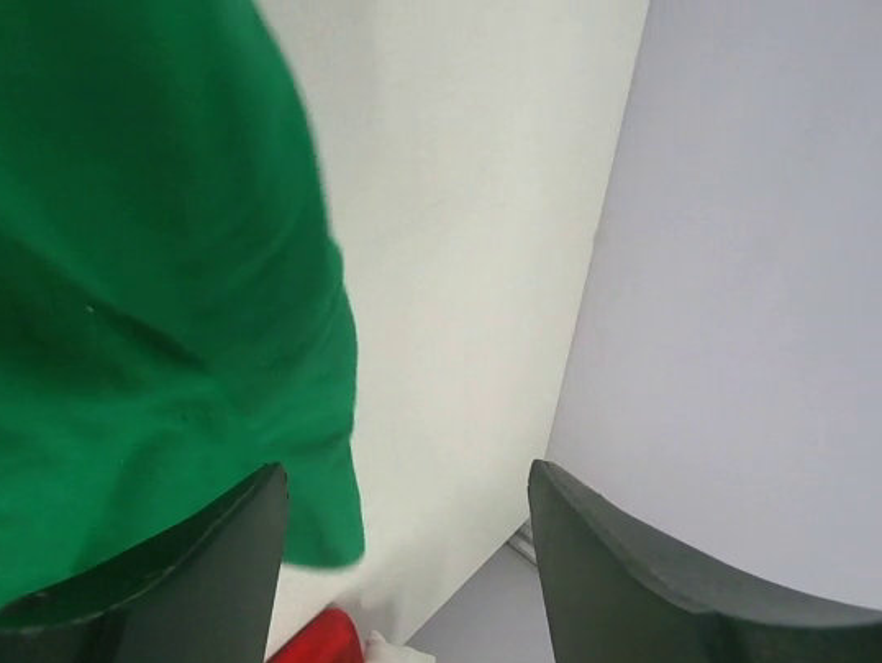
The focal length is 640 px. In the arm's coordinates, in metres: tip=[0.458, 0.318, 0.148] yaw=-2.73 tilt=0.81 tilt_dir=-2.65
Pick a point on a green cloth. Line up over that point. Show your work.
Green cloth: at (86, 296)
Where the gripper would land: (130, 262)
Error right in the image ≈ -0.025 m
Error up in the image ≈ 0.016 m, ignoring height (the point only appears below the landing spot because of the viewpoint)
Image right, in the arm's axes = (cos(yaw), sin(yaw)) = (cos(-2.73), sin(-2.73)) = (-0.916, -0.400)
Image up, in the arm's axes = (-sin(yaw), cos(yaw)) = (0.400, -0.916)
Move = error right × image right + error up × image up = -0.025 × (-0.916, -0.400) + 0.016 × (0.400, -0.916) = (0.029, -0.005) m
Goal = tip + move = (0.458, 0.318) + (0.029, -0.005) = (0.487, 0.313) m
Distance to move = √(0.029² + (-0.005)²) = 0.029 m
Lined up to begin with (within 0.02 m)? 0.029 ≥ 0.02, so no
